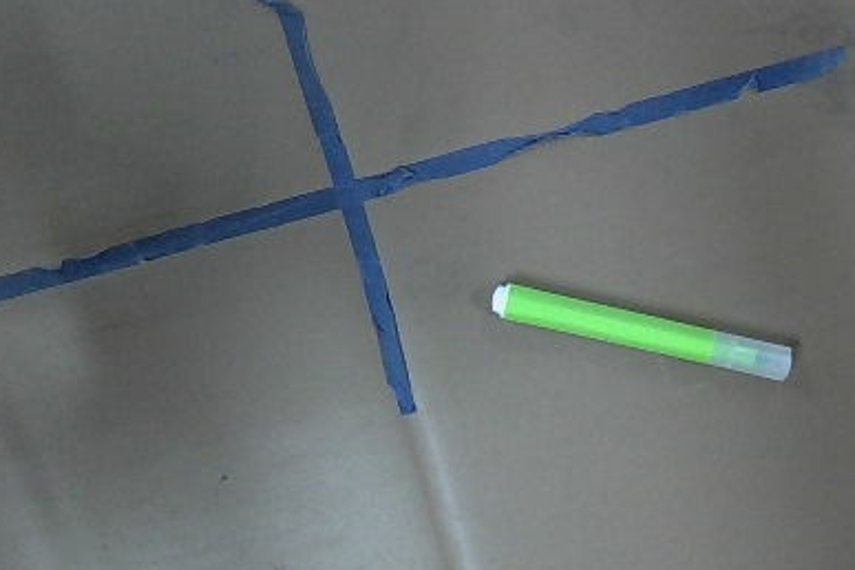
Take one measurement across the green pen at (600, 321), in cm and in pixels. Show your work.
Actual size ≈ 13.4 cm
Opposite edges: (494, 298), (793, 365)
Size in the image = √((793 - 494)² + (365 - 298)²) = 306 px
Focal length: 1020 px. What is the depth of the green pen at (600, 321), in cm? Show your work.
Distance from the camera = focal length · actual size / size in the image = 1020 · 13.4 / 306 = 44.7 cm
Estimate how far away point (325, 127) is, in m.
0.440
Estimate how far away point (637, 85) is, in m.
0.435
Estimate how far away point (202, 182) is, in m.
0.445
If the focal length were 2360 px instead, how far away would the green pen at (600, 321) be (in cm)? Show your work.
Distance from the camera = focal length · actual size / size in the image = 2360 · 13.4 / 306 = 103.3 cm
